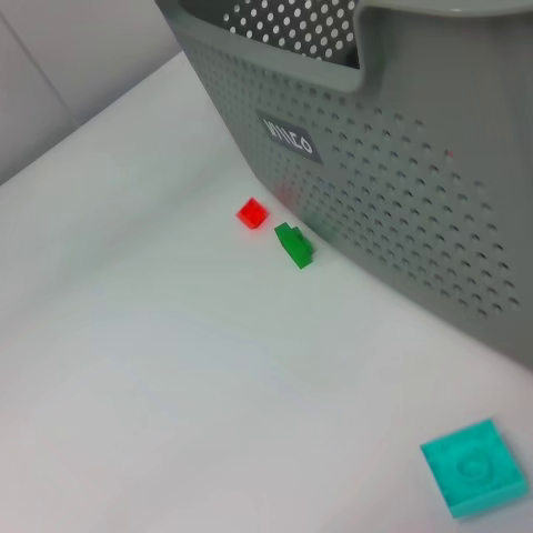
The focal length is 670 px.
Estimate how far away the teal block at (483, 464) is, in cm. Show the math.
Physical span ≈ 3.0 cm
Edges: (439, 485), (510, 453)
Span in pixels = √((510 − 439)² + (485 − 453)²) = 78 px
Depth = focal length × physical span ÷ span in pixels = 670 × 3.0 ÷ 78 = 25.8 cm
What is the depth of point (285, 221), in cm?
46.3
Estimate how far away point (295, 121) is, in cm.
31.2
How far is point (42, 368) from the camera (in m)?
0.490
